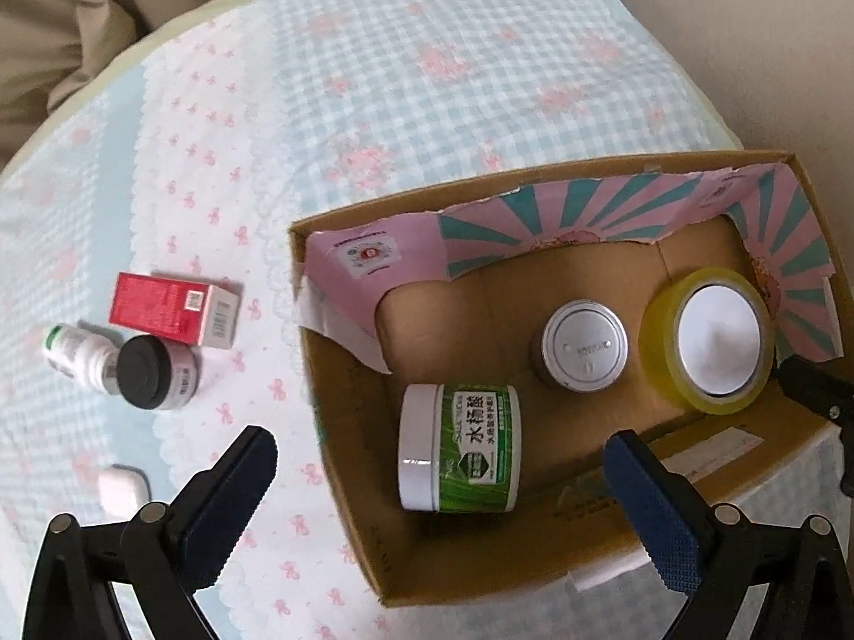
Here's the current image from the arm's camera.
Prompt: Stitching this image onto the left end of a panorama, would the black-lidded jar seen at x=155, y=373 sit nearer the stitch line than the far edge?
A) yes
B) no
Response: B

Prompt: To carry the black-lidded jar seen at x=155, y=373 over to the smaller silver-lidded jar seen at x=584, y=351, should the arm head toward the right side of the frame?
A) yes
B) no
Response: A

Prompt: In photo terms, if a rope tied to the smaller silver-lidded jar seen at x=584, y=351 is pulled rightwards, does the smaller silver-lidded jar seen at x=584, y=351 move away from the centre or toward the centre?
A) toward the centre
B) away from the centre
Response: B

